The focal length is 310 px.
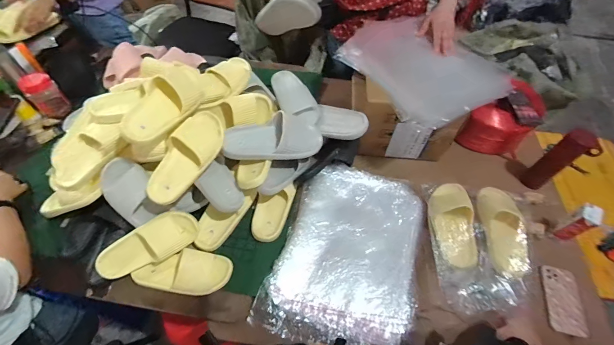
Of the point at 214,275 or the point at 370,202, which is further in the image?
the point at 370,202

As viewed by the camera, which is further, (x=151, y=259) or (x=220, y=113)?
(x=220, y=113)

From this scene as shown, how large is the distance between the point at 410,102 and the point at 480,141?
0.34 m

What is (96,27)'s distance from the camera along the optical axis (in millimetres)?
1202

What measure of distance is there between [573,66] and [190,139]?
137.4 centimetres

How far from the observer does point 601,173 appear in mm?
1002

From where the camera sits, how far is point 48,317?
793mm

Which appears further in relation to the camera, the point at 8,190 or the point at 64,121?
the point at 64,121

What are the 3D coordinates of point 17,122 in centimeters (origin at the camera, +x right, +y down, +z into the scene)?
(-90.8, -15.7, 94.9)

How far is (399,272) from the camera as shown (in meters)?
0.76

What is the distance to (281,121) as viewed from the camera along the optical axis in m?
0.81

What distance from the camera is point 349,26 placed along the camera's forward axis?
3.789 feet

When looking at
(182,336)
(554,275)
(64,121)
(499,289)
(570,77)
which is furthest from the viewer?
(570,77)

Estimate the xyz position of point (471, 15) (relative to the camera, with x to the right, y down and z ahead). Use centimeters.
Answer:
(107.7, -103.1, 204.3)

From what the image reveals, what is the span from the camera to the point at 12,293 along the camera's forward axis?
0.65m

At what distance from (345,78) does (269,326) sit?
95.1cm

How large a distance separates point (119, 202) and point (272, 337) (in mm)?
486

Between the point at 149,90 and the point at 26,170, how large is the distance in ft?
1.88

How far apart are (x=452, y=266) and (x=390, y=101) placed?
1.423 ft

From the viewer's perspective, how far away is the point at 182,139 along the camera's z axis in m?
0.69

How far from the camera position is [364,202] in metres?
0.86

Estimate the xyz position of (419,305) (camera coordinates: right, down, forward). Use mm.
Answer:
(269, 319, 730)

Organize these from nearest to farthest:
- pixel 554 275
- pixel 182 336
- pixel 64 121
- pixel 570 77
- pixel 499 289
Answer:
pixel 499 289, pixel 554 275, pixel 182 336, pixel 64 121, pixel 570 77
